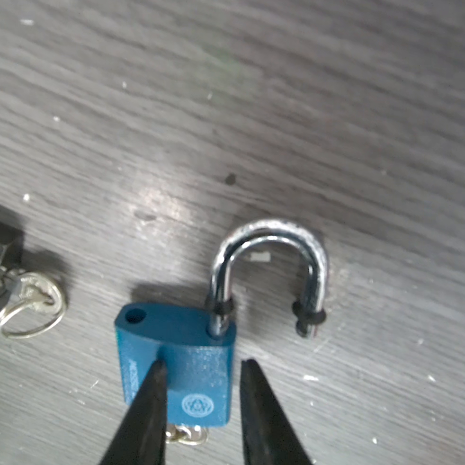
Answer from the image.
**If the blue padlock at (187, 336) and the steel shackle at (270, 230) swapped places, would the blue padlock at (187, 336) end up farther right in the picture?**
yes

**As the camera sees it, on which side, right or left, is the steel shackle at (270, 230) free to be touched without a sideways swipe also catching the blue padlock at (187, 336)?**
right

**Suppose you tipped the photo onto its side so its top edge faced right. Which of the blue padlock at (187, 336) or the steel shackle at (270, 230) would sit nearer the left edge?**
the blue padlock

